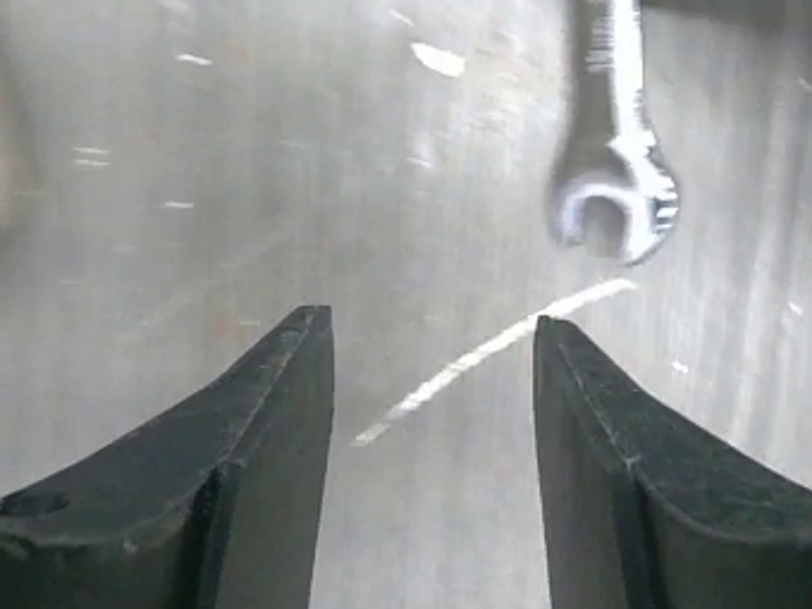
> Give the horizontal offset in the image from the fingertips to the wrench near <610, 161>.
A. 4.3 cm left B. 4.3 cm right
B
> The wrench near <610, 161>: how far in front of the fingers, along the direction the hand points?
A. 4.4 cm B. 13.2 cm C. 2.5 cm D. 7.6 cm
D
